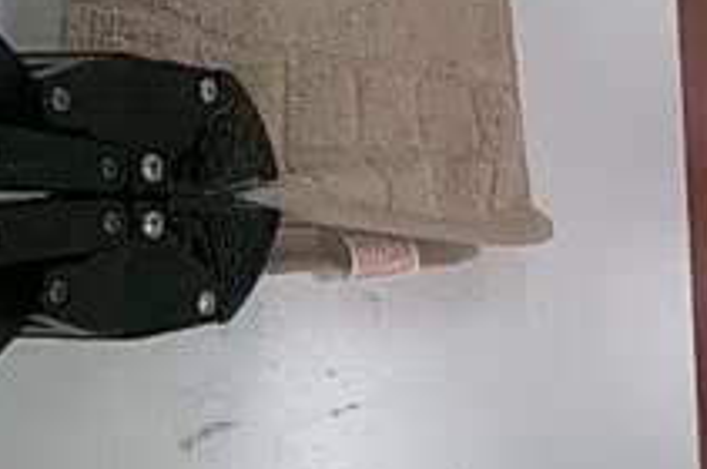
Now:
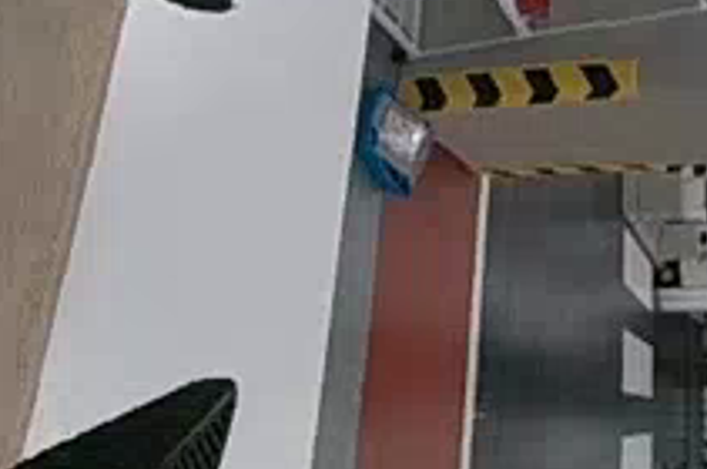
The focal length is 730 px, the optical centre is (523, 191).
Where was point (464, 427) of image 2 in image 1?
out of view
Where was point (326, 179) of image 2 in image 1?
out of view
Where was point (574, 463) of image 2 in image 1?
out of view
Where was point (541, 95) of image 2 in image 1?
out of view
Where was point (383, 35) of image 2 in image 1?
out of view
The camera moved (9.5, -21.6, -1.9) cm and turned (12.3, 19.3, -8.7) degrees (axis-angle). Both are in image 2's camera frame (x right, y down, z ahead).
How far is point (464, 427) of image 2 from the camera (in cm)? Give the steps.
Same point in image 1: out of view, so can't triangulate
Estimated depth ≈ 299.2 cm
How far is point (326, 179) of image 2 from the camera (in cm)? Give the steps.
Same point in image 1: out of view, so can't triangulate
Estimated depth ≈ 55.0 cm
